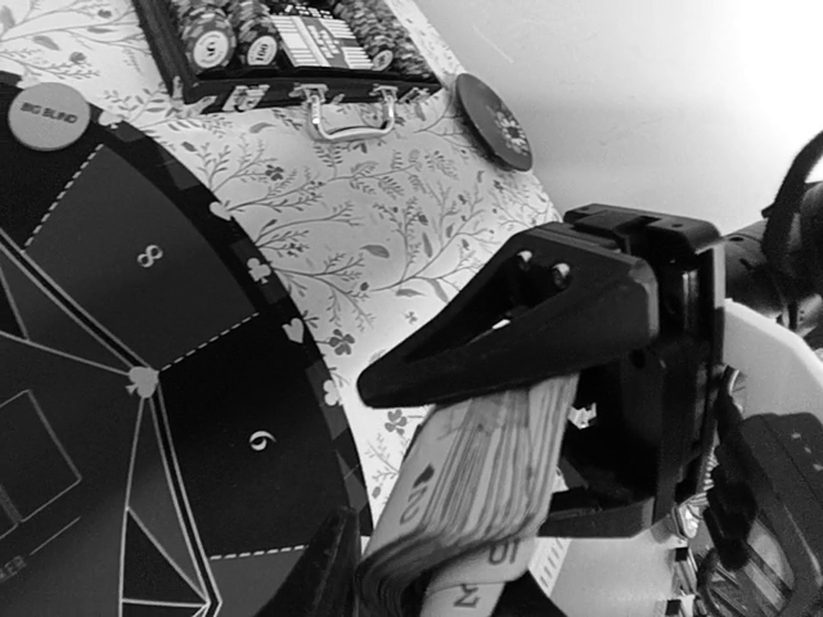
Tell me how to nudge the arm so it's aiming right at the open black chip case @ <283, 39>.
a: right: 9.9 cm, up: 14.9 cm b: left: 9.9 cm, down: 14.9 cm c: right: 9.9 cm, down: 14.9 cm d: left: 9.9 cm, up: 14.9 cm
d
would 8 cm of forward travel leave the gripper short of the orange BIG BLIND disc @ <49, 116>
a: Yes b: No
a
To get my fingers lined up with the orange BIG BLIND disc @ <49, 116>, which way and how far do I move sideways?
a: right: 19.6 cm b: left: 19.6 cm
b
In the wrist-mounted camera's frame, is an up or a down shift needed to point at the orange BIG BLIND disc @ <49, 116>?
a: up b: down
a
